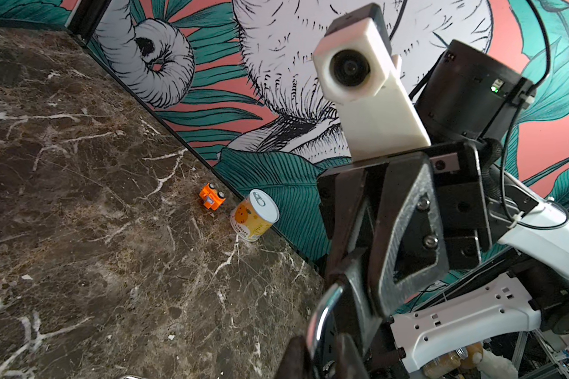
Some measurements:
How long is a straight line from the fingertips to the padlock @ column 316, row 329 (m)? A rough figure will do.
0.01 metres.
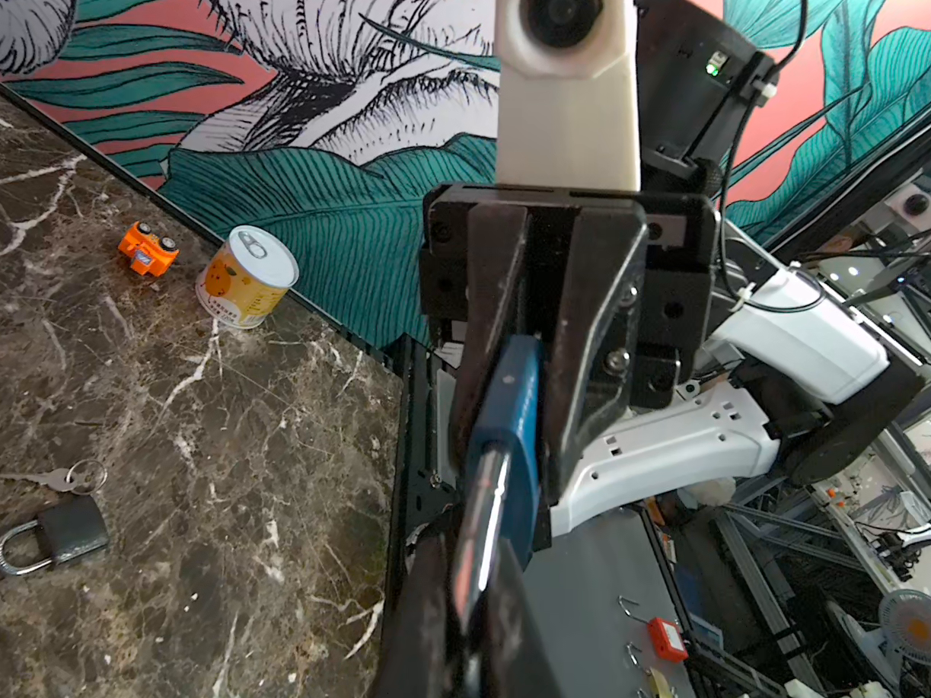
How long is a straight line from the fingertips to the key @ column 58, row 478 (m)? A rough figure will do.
0.34 metres.
